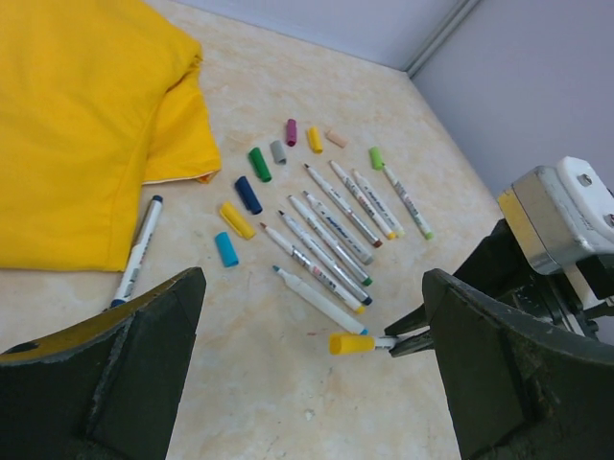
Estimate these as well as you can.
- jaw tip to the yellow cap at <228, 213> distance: 8.6 inches
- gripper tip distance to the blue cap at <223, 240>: 7.8 inches
